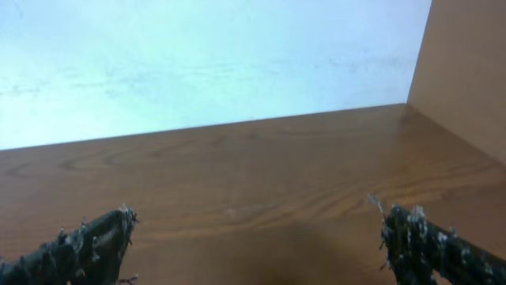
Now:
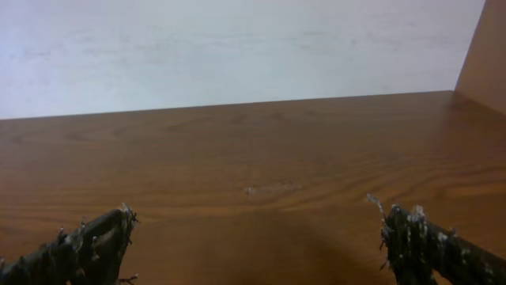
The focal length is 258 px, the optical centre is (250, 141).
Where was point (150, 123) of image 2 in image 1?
[138, 148]
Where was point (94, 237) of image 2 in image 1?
on the gripper
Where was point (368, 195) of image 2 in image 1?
[327, 209]
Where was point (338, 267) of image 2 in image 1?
[300, 273]
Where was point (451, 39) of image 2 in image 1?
[401, 60]
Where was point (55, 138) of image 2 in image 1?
[51, 168]
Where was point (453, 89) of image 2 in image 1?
[405, 101]
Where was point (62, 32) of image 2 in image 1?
[49, 69]
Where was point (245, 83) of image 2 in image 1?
[223, 106]
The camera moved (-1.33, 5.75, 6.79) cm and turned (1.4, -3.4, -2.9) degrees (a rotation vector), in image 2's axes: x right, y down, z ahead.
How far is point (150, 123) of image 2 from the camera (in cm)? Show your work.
In image 1: (138, 148)
Lens distortion: small
With the camera's turn undone = (138, 148) rotated by (-1.4, 3.4, 2.9) degrees = (155, 149)
Parallax in y = 149 - 123 = 26 px
Pixels from centre = 149 - 141 = 8 px
Depth = (focal length * move down - pixels from centre * move ahead) / parallax = (258 * 5.75 - 8 * 6.79) / 26 = (1483.5 - 54.32) / 26 = 1429.18 / 26 = 55.0 cm
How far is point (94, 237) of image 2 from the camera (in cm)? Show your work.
In image 1: it moves with the camera, so can't triangulate
Depth by eye ≈ 7.6 cm
